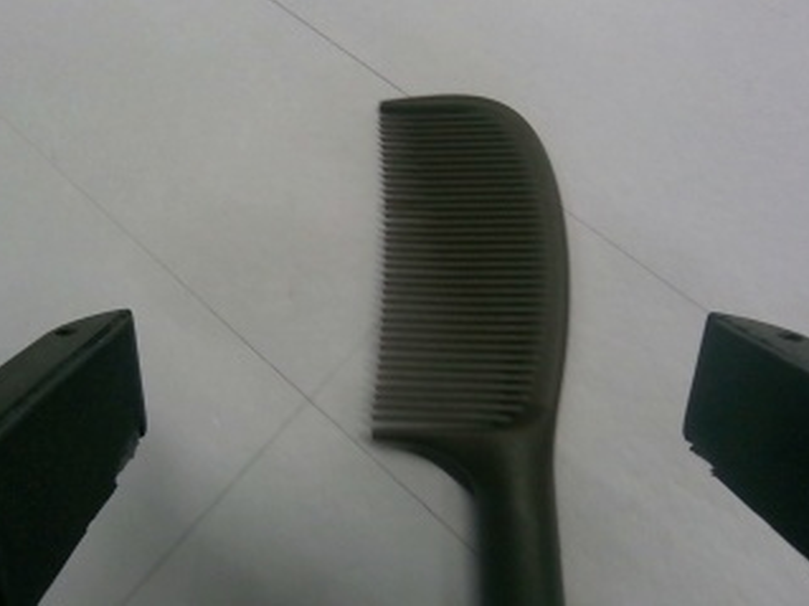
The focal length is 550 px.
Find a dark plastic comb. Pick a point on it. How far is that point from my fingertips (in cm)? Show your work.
Where the fingertips would meet: pixel (404, 343), depth ≈ 11.2 cm
Dark plastic comb: pixel (475, 247), depth ≈ 16.1 cm
Forward = object depth − fingertip depth = 16.1 − 11.2 = 4.9 cm
Right of the fingertips ≈ 2.5 cm
Down from the fingertips ≈ -2.5 cm
Distance = √(forward² + right² + down²) = √(4.9² + 2.5² + (-2.5)²) = 6.0 cm
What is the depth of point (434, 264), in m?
0.16
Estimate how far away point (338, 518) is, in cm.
14.3
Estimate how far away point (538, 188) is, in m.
0.17
